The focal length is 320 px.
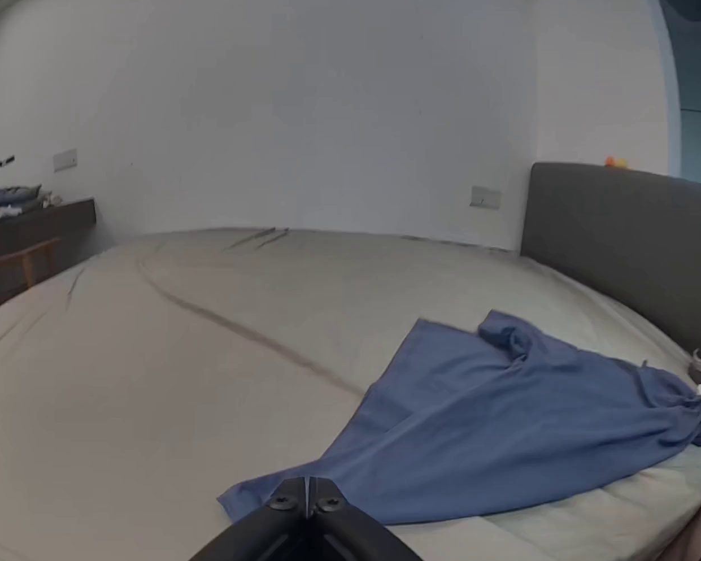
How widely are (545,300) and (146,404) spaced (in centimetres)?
97.3

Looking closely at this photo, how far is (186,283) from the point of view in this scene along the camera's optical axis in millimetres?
715

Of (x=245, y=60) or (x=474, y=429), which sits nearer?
(x=474, y=429)

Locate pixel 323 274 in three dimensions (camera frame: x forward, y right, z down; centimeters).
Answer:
(83.8, -7.0, -1.5)

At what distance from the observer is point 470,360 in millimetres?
478

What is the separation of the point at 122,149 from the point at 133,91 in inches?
11.87

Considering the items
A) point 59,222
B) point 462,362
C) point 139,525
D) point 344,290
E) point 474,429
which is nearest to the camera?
point 139,525

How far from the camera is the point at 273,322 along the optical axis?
0.541 meters

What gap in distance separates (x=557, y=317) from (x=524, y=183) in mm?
1104

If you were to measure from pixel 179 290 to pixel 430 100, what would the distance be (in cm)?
137.9

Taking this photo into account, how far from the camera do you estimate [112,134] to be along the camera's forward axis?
1.216 metres

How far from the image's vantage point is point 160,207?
4.497ft

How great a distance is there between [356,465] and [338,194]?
134.7 centimetres

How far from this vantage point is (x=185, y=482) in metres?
0.220

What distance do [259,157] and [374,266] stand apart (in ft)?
2.699

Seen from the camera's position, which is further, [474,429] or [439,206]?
[439,206]

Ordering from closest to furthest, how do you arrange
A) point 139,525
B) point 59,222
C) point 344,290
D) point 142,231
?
1. point 139,525
2. point 344,290
3. point 59,222
4. point 142,231

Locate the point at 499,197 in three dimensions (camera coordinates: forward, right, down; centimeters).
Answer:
(155.9, 77.4, -45.1)

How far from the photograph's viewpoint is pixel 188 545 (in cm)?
16.2

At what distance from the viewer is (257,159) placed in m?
1.379

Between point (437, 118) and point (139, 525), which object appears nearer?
point (139, 525)

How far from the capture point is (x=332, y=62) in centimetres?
128.8

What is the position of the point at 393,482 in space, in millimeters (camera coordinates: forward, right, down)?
(242, 43, 173)
